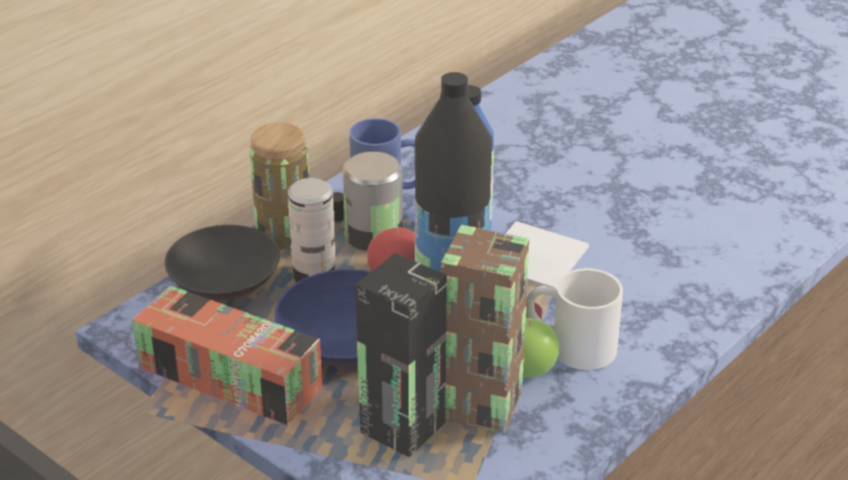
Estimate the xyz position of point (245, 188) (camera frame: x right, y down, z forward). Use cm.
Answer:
(-28.1, -8.1, 237.2)

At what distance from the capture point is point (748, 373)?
3.127m

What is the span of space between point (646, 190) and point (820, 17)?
1.982 ft

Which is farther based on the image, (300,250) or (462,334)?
(300,250)

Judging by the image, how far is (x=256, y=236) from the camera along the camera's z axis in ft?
6.203

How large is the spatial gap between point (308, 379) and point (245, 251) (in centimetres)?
28.4

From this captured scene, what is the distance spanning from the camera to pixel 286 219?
1887 millimetres

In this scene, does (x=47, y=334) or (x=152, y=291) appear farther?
(x=47, y=334)

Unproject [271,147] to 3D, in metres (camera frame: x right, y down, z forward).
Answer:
(-0.186, -0.113, 1.834)

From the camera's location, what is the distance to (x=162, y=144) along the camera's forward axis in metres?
2.190

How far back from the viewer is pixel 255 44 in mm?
2258

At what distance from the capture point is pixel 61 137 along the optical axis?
2.035 m

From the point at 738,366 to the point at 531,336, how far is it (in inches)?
61.61

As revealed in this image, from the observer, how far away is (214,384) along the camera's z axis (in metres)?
1.679

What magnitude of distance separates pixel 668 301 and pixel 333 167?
0.847 meters

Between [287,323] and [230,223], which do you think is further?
[230,223]

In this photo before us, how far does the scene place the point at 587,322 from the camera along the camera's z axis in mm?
1690

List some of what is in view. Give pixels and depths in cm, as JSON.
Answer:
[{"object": "bowl", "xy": [222, 261], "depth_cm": 189.2}]
